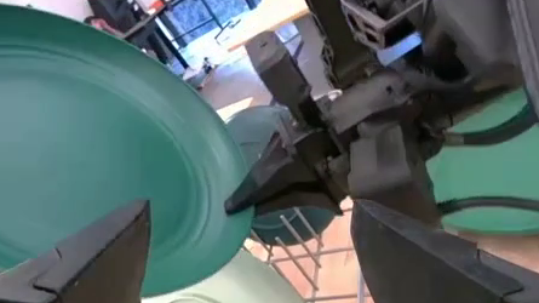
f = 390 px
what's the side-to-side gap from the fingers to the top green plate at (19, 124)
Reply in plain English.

To be in line with the top green plate at (19, 124), the fingertips should slide 0.129m left.

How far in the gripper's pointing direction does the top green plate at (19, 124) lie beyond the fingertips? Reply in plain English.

The gripper's remaining advance to be level with the top green plate at (19, 124) is 0.129m.

